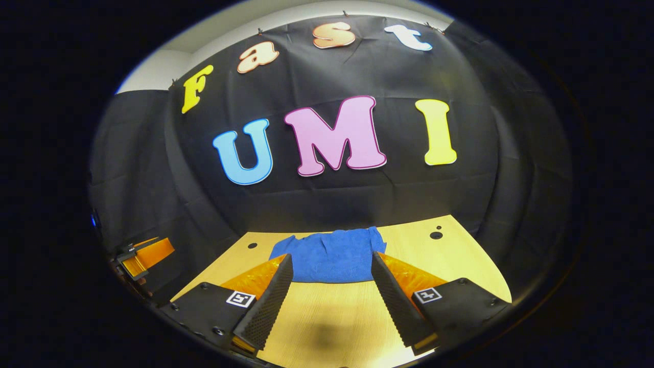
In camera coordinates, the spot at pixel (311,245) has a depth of 66.1 cm.
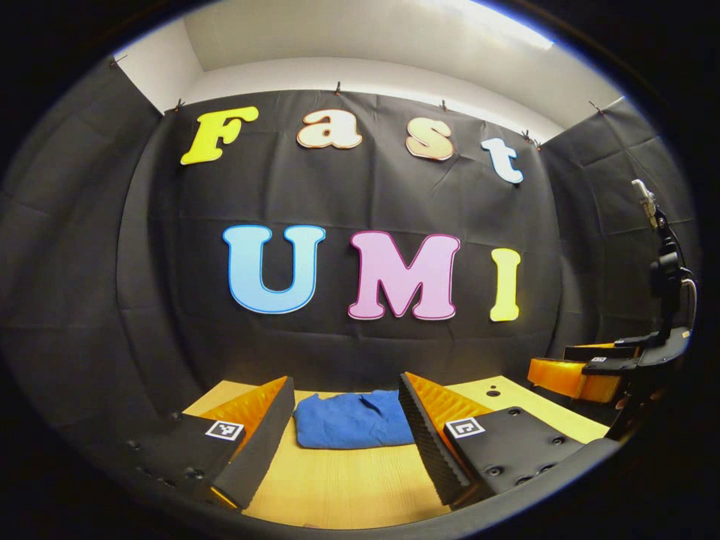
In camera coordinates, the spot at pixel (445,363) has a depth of 74.5 cm.
